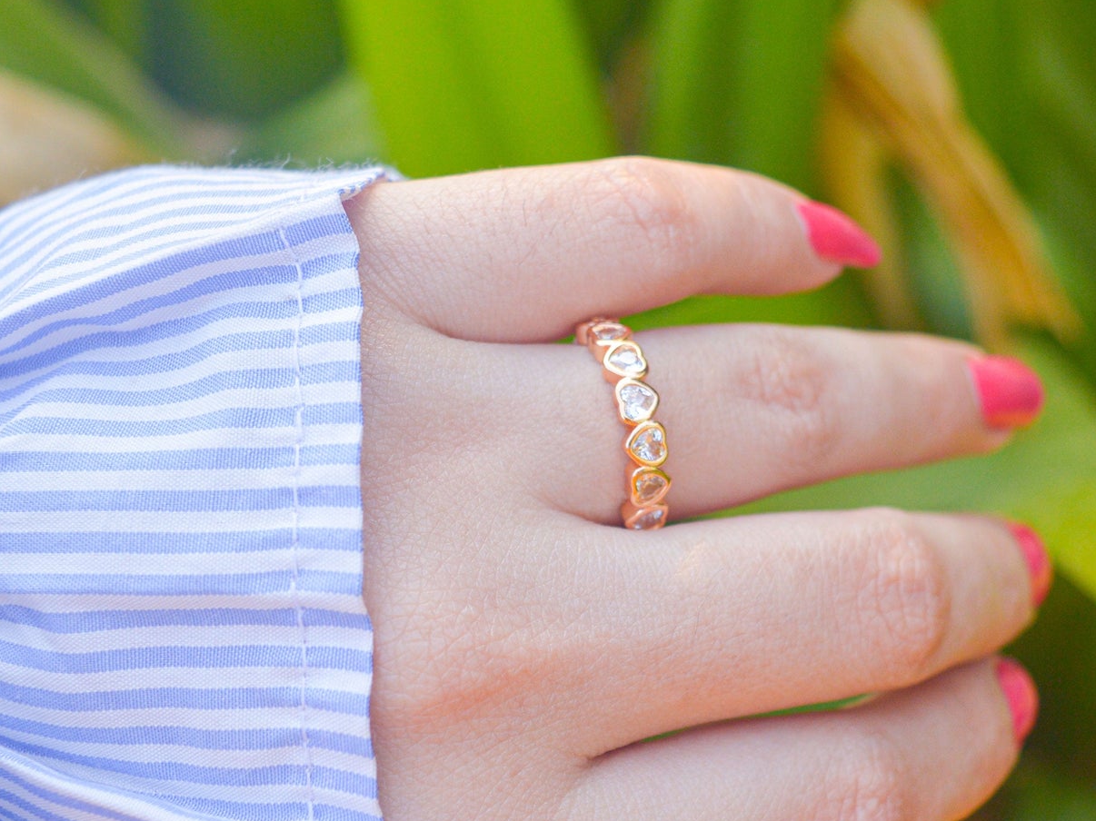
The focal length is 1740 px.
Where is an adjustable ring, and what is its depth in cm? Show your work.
Position in the image: (632, 419)
Edges: (609, 319), (659, 526)
Apparent size = sqrt((659 - 609)^2 + (526 - 319)^2) = 213 px
Physical size ≈ 2.0 cm
Depth = focal length * physical size / apparent size = 1740 * 2.0 / 213 = 16.3 cm
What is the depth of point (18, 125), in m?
0.197
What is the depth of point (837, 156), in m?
0.216
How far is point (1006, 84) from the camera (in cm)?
23.0
